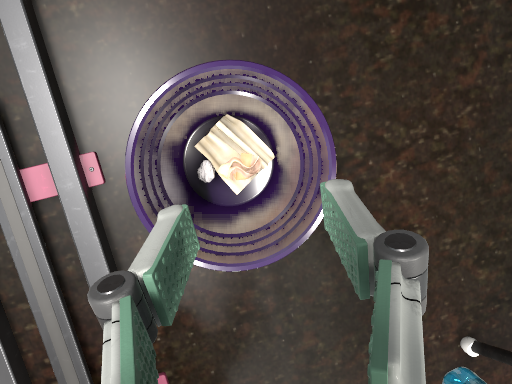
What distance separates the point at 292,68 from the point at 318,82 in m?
0.055

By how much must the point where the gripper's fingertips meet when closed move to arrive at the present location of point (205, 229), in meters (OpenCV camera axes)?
(-0.073, 0.038, 0.350)

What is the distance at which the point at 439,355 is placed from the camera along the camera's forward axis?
2.499ft

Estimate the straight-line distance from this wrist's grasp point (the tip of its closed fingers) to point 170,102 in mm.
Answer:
314

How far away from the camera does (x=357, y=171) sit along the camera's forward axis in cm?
69.5

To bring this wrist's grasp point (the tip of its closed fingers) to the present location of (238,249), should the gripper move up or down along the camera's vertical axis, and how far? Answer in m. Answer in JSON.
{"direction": "down", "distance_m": 0.060}

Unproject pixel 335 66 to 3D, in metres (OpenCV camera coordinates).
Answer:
(0.149, -0.235, 0.666)

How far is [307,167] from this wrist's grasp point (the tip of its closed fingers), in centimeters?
34.3

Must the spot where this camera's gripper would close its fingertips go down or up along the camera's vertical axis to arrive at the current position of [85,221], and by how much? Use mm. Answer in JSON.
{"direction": "down", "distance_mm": 36}

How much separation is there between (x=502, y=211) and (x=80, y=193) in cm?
82.0

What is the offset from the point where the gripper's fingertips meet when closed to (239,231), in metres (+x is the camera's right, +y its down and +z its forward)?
(-0.025, 0.043, 0.364)

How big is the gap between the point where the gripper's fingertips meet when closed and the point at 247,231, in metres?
0.361

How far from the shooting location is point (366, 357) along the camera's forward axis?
746mm

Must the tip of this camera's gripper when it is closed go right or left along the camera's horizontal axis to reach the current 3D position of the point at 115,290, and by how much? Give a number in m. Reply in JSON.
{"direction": "left", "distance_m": 0.045}

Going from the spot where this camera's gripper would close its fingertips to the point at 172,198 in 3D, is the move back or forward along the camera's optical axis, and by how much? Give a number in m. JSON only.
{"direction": "forward", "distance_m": 0.352}

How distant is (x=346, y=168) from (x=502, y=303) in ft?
1.498

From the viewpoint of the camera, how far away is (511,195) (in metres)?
0.732

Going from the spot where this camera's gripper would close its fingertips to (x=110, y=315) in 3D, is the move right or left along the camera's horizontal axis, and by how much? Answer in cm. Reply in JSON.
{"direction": "left", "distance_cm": 4.6}

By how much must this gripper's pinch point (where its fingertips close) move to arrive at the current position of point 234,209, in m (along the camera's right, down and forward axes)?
(-0.040, 0.017, 0.492)

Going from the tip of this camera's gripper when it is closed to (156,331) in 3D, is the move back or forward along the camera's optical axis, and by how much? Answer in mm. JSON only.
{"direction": "back", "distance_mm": 31}
